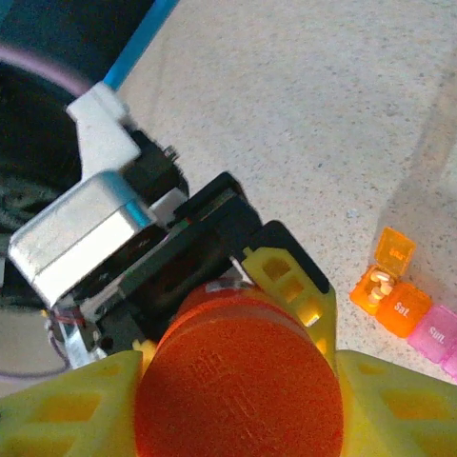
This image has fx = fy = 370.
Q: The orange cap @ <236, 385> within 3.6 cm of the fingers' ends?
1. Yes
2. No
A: 1
